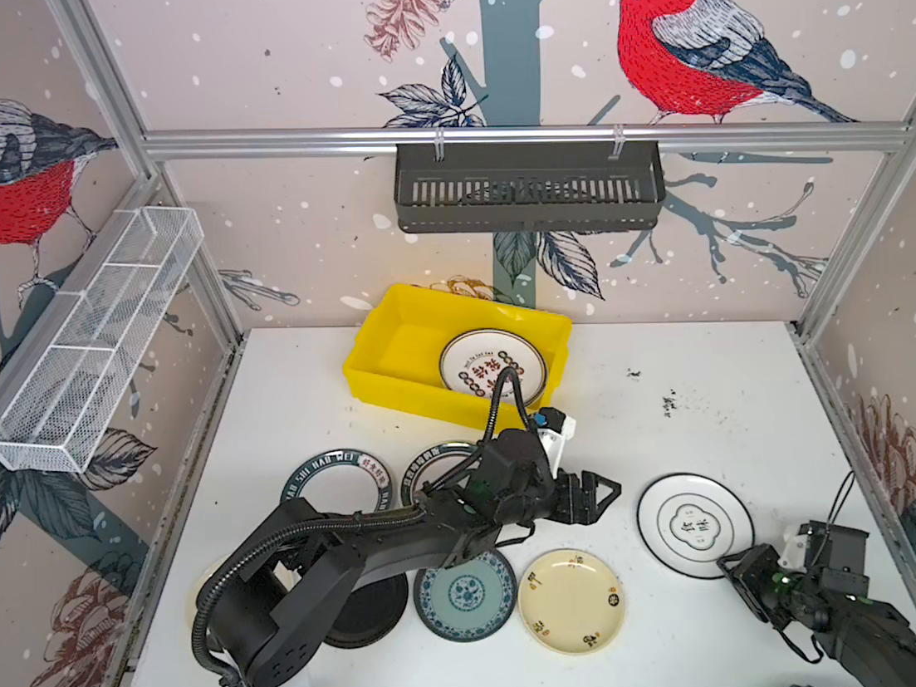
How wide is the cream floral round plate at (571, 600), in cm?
15.8
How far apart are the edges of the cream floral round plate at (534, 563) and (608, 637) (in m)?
0.143
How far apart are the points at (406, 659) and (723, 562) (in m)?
0.473
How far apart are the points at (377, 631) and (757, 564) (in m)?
0.523
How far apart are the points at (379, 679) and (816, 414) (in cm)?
88.1
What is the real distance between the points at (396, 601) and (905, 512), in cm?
84.0
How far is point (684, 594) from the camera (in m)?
0.888
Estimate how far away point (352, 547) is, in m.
0.506
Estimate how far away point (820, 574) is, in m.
0.697
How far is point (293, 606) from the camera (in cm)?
46.9
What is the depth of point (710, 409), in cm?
112.2
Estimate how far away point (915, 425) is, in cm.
97.3
